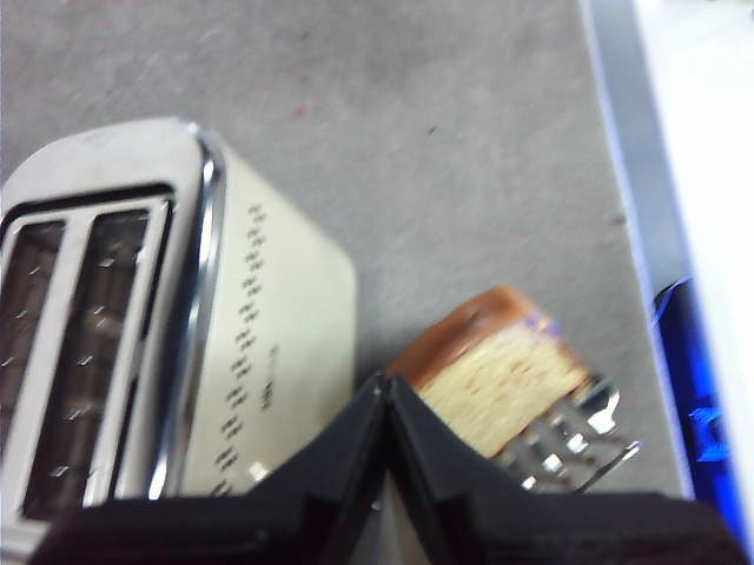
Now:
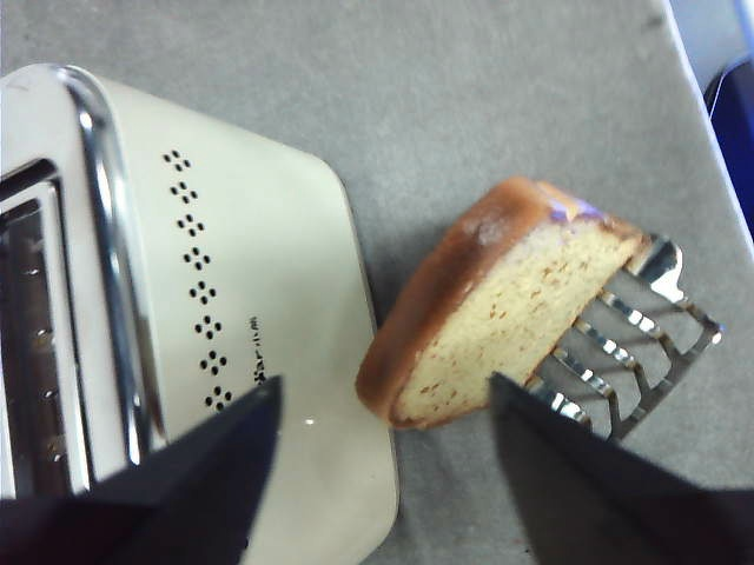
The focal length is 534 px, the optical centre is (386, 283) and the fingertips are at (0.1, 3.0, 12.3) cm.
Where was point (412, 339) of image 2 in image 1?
[413, 377]
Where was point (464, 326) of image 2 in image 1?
[448, 386]
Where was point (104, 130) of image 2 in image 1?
[217, 178]
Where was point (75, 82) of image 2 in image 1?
[207, 141]
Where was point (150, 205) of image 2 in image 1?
[232, 239]
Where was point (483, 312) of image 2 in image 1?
[463, 380]
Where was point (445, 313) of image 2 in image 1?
[440, 366]
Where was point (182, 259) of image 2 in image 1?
[241, 284]
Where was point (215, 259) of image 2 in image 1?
[260, 293]
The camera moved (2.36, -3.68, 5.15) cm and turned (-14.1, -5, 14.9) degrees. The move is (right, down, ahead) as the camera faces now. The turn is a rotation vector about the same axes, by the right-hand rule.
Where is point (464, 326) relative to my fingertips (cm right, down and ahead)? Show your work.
In image 1: (448, 386)
Lens distortion: small
Without the rotation = (448, 386) rotated by (14.1, 5, -14.9) degrees = (502, 230)
Disparity in y = 230 - 326 = -96 px
Pixels from centre = 230 - 283 = -53 px
Depth = (focal length * move down - pixels from centre * move ahead) / disparity = (534 * (-3.68) - (-53) * 5.15) / (-96) = (-1965.12 - (-272.95)) / (-96) = -1692.17 / (-96) = 17.6 cm
Right of the camera = (x - centre x) * depth / focal length = (464 - 386) * 17.6 / 534 = 2.6 cm
Down from the camera = (y - centre y) * depth / focal length = (326 - 283) * 17.6 / 534 = 1.4 cm
Offset = (right, down, depth) - fingertips = (2.6, 1.4, 17.6) - (0.1, 3.0, 12.3) = (2.5, -1.6, 5.3) cm
Between the fingers? no
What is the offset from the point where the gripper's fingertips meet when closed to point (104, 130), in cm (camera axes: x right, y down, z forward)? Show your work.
In image 1: (217, 178)
Lens distortion: small
Without the rotation = (217, 178) rotated by (14.1, 5, -14.9) degrees = (217, 83)
Disparity in x = 217 - 104 = 113 px
Pixels from centre = 217 - 386 = -169 px
Depth = (focal length * move right - pixels from centre * move ahead) / disparity = (534 * 2.36 - (-169) * 5.15) / 113 = (1260.24 - (-870.35)) / 113 = 2130.59 / 113 = 18.9 cm
Right of the camera = (x - centre x) * depth / focal length = (104 - 386) * 18.9 / 534 = -10.0 cm
Down from the camera = (y - centre y) * depth / focal length = (130 - 283) * 18.9 / 534 = -5.4 cm
Offset = (right, down, depth) - fingertips = (-10.0, -5.4, 18.9) - (0.1, 3.0, 12.3) = (-10.1, -8.4, 6.6) cm
Between the fingers? no
